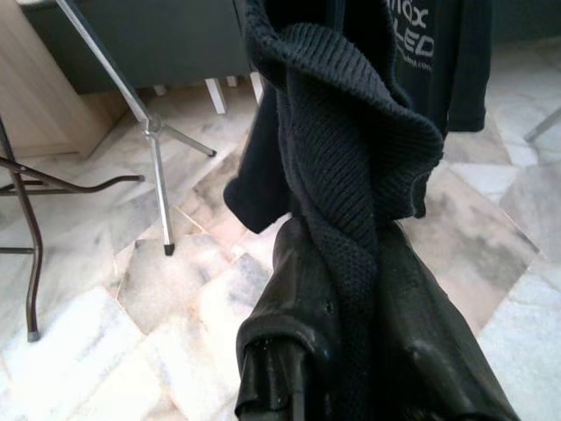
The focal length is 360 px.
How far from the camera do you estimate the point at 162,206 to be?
1027 mm

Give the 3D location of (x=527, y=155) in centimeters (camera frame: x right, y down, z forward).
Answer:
(73.9, -14.8, 104.6)

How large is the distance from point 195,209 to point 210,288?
0.330 meters

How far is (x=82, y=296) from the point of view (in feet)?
3.286

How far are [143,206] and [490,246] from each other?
107.5cm

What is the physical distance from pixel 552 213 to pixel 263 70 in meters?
1.087

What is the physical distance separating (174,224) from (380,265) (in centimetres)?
113.5

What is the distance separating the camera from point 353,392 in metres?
0.059

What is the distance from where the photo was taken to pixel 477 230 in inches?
35.58

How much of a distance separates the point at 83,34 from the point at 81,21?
0.087 ft

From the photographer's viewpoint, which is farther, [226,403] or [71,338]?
[71,338]

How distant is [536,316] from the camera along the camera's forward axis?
740mm

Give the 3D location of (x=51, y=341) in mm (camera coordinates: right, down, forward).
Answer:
(-607, 360, 918)

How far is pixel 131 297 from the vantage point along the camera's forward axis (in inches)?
38.09

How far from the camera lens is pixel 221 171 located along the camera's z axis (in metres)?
1.288

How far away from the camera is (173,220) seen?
115.2 centimetres

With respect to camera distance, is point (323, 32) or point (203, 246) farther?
point (203, 246)

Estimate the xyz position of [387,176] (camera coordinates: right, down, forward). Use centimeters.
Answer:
(2.1, -0.6, 6.9)

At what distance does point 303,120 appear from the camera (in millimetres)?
64

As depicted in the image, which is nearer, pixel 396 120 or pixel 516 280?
pixel 396 120

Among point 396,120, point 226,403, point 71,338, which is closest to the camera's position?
point 396,120

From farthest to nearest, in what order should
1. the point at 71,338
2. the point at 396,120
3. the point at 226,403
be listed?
the point at 71,338 > the point at 226,403 > the point at 396,120

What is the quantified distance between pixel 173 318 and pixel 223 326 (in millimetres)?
144
